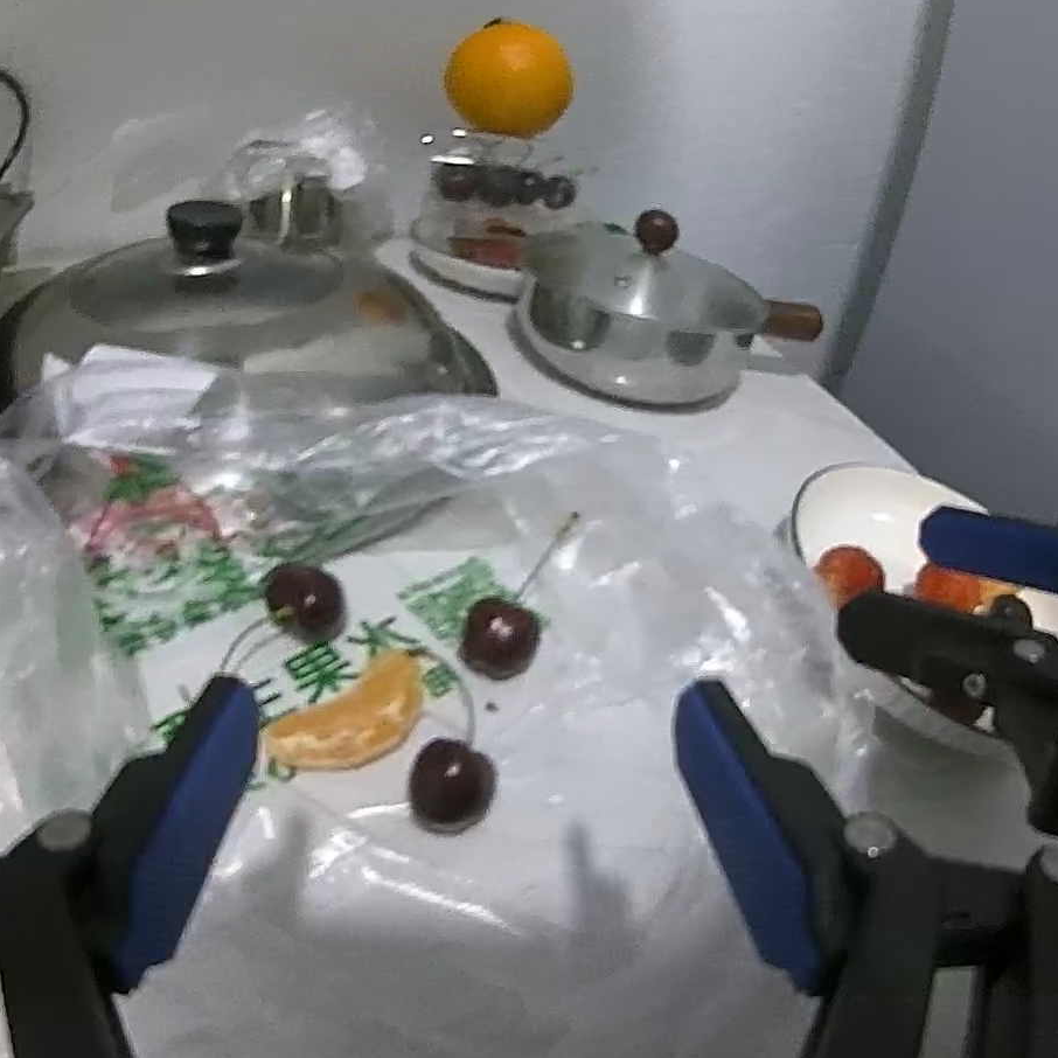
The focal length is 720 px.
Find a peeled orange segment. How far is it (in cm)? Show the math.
Pixel: (357, 725)
Opposite edges: (335, 697), (374, 759)
Apparent size = √((374 - 335)² + (759 - 697)²) = 73 px
Actual size ≈ 2.3 cm
Depth = focal length × actual size / apparent size = 720 × 2.3 / 73 = 22.7 cm
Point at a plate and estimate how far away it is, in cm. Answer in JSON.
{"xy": [876, 509], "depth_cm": 34.2}
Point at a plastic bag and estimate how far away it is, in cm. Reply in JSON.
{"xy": [403, 1048], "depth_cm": 14.4}
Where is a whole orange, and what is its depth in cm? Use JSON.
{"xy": [507, 77], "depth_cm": 43.1}
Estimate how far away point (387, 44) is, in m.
0.524
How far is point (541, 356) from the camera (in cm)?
46.4
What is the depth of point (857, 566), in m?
0.268
